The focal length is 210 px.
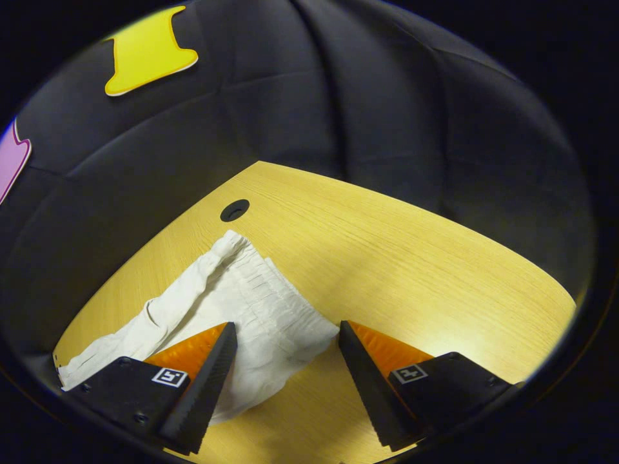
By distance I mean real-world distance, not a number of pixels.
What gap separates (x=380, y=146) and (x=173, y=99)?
1.478 ft

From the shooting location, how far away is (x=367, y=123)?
417 millimetres

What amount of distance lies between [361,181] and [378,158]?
8.6 centimetres

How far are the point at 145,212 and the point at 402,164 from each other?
564 mm

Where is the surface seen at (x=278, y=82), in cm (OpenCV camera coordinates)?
(-4.2, -30.7, 27.6)

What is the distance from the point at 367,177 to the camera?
52.0cm

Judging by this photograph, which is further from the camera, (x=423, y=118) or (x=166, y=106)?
(x=423, y=118)

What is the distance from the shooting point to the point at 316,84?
32.0cm

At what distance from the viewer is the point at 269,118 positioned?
32.4 centimetres

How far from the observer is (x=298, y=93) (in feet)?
1.045

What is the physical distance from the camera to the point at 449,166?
407 mm

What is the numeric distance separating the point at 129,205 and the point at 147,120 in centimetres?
14.8

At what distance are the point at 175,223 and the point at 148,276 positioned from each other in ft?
0.377

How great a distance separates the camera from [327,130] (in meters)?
0.422

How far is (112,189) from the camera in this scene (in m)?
0.184

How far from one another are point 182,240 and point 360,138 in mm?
456

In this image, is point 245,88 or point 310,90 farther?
point 310,90

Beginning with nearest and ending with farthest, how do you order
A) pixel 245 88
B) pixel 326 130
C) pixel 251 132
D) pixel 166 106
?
pixel 166 106 < pixel 245 88 < pixel 251 132 < pixel 326 130

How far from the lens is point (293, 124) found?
0.364 metres

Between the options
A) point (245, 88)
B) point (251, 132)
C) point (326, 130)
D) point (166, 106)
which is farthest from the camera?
point (326, 130)

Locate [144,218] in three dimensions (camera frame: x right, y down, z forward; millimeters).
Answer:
(-262, -28, 255)

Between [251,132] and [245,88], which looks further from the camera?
[251,132]

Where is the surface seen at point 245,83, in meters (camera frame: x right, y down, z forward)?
(-0.091, -0.279, 0.243)
